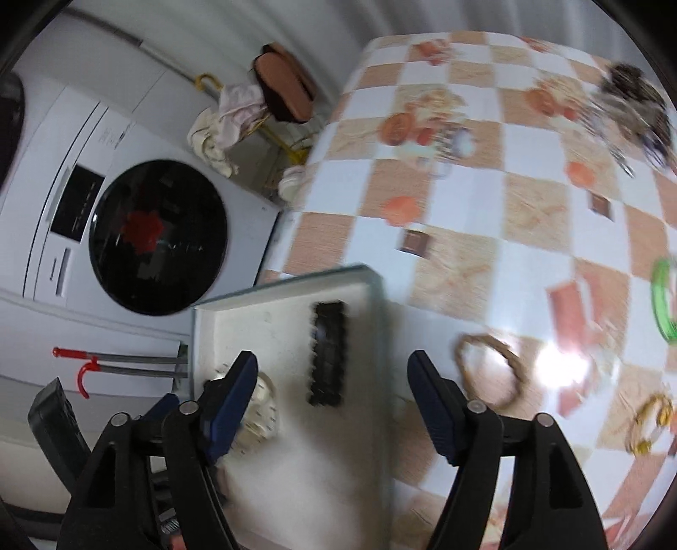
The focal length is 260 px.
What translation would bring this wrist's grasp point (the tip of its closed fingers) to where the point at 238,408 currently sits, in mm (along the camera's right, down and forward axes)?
(-35, 7, -45)

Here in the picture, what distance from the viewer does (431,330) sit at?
0.178 m

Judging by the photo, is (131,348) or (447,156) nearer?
(447,156)

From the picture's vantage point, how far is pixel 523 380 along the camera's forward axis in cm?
13.5

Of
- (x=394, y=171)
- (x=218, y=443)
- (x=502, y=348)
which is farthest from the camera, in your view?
(x=394, y=171)

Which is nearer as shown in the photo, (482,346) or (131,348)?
(482,346)

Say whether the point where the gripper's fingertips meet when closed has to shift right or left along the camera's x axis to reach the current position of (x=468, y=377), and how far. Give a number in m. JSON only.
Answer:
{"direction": "right", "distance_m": 0.094}

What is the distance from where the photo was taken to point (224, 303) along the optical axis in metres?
0.263

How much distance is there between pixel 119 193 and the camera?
19.97 inches

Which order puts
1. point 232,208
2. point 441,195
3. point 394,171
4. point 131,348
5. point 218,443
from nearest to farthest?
1. point 218,443
2. point 441,195
3. point 394,171
4. point 131,348
5. point 232,208

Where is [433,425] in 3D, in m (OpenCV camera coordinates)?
(0.036, 0.048, 0.078)

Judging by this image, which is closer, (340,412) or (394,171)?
(340,412)

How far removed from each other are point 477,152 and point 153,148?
0.821 m

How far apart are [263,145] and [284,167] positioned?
6.75 inches

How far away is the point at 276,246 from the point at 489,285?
0.695ft

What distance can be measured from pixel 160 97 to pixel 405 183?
3.153ft

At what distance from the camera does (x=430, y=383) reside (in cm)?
8.7

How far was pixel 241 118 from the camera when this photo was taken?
1.886 ft

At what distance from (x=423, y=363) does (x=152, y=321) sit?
87.1 cm

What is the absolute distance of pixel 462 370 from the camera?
160 millimetres

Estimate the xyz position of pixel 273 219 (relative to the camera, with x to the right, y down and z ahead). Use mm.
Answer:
(-248, -295, 1067)

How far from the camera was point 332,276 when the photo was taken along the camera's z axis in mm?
193

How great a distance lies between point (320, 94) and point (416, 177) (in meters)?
0.712

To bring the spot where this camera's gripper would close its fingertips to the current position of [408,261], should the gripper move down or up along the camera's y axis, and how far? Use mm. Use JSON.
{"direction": "up", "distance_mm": 58}

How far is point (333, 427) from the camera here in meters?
0.190

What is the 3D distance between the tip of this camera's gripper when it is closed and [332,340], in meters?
0.067

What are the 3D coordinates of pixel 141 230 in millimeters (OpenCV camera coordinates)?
(-552, -169, 598)
